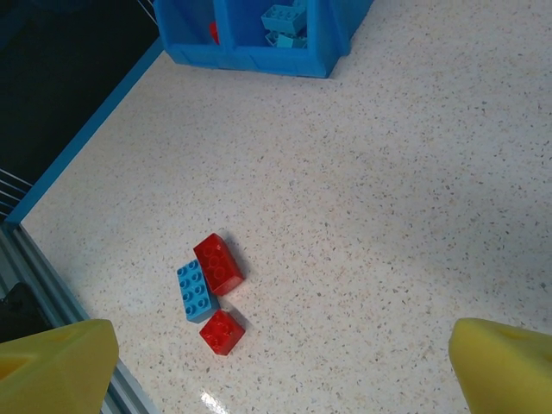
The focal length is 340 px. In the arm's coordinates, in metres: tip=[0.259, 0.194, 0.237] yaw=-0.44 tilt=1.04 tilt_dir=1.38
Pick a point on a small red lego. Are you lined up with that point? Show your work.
Small red lego: at (221, 332)
Spot straight below the gripper: (388, 381)
Gap right in the picture ~ -0.149 m
Gap up in the picture ~ 0.047 m
Picture right, in the arm's axes = (cos(yaw), sin(yaw)) = (cos(-0.44), sin(-0.44)) = (0.905, -0.426)
Picture up, in the arm's axes = (-sin(yaw), cos(yaw)) = (0.426, 0.905)
Move = gap right * picture right + gap up * picture up = -0.149 * (0.905, -0.426) + 0.047 * (0.426, 0.905) = (-0.115, 0.106) m
Goal = tip + move = (0.259, 0.194) + (-0.115, 0.106) = (0.144, 0.300) m
Distance to move = sqrt((-0.115)**2 + 0.106**2) = 0.156 m
Lined up (within 0.02 m)? 0.156 >= 0.02, so no
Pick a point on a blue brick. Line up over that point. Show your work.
Blue brick: at (200, 302)
Spot straight below the gripper: (388, 381)
Gap right in the picture ~ -0.176 m
Gap up in the picture ~ 0.078 m
Picture right, in the arm's axes = (cos(yaw), sin(yaw)) = (cos(-0.44), sin(-0.44)) = (0.905, -0.426)
Picture up, in the arm's axes = (-sin(yaw), cos(yaw)) = (0.426, 0.905)
Move = gap right * picture right + gap up * picture up = -0.176 * (0.905, -0.426) + 0.078 * (0.426, 0.905) = (-0.126, 0.146) m
Goal = tip + move = (0.259, 0.194) + (-0.126, 0.146) = (0.133, 0.340) m
Distance to move = sqrt((-0.126)**2 + 0.146**2) = 0.193 m
Lined up before the move (within 0.02 m)? 0.193 >= 0.02, so no
